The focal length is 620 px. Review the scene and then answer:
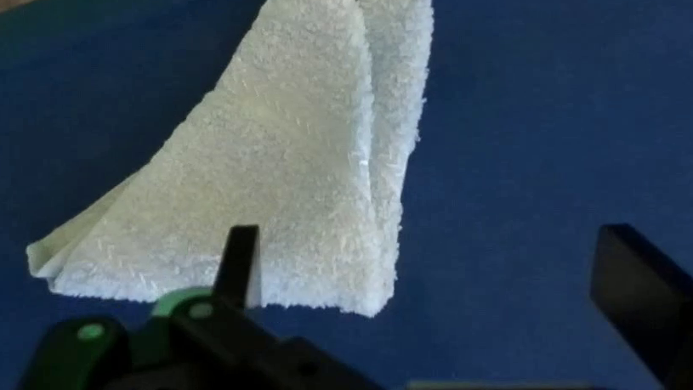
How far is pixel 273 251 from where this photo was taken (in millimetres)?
253

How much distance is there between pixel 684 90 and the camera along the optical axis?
267 mm

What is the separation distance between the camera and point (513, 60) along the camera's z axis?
0.866ft

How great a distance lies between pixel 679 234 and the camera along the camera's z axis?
0.28 meters

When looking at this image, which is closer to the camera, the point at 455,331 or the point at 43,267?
the point at 43,267

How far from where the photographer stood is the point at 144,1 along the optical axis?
259 millimetres

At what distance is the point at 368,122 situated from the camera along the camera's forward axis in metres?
0.25

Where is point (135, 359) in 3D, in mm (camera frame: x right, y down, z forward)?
(-38, 29, 110)

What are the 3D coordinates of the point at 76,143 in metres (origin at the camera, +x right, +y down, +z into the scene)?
(-0.121, -0.023, 0.273)

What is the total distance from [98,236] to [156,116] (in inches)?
2.28

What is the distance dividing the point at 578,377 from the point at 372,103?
0.16m

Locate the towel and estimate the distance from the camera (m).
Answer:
(266, 174), 0.255 m

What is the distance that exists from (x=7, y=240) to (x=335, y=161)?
0.520 ft

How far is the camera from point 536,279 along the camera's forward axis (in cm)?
28.4

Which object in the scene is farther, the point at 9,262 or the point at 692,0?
the point at 9,262

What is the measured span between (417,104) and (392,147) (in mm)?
21

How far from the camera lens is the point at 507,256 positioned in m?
0.28
